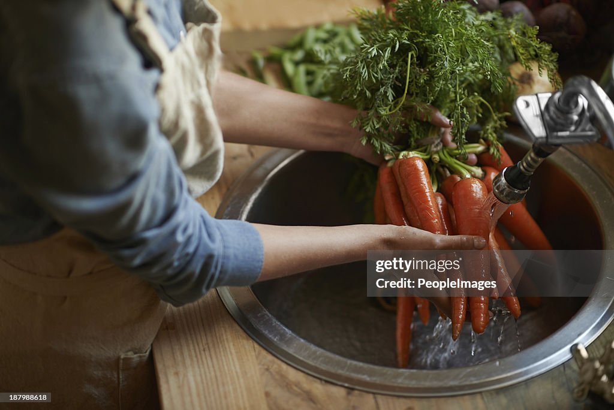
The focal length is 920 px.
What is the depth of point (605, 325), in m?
0.975
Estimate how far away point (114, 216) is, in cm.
78.0
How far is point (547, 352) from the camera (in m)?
0.958
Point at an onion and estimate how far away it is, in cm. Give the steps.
Position in the image: (530, 79)
Edge pixels: (509, 72), (554, 88)
Span in pixels = sqrt((554 - 509)**2 + (88 - 72)**2) = 48 px
Physical span ~ 6.2 cm
Depth = focal length * physical span / span in pixels = 920 * 6.2 / 48 = 118.8 cm
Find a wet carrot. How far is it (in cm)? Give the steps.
Position in the image: (403, 302)
Edge pixels: (384, 163), (406, 366)
Span in pixels = sqrt((406 - 384)**2 + (366 - 163)**2) = 204 px
Physical span ~ 25.1 cm
Depth = focal length * physical span / span in pixels = 920 * 25.1 / 204 = 113.2 cm
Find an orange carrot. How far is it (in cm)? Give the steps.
Position in the image: (479, 227)
Edge pixels: (467, 178), (481, 332)
Span in pixels = sqrt((481 - 467)**2 + (332 - 178)**2) = 155 px
Physical span ~ 18.0 cm
Depth = focal length * physical span / span in pixels = 920 * 18.0 / 155 = 106.8 cm
